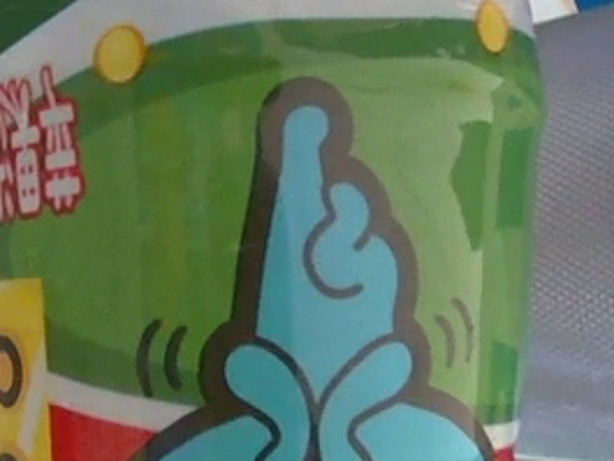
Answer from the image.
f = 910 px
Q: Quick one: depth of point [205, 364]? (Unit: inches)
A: About 2.4 inches.
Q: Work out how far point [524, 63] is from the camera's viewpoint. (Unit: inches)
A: Roughly 2.8 inches.
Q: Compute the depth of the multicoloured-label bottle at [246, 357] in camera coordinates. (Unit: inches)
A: I'd estimate 2.4 inches.
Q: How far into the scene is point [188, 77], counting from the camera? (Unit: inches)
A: Depth: 2.4 inches.
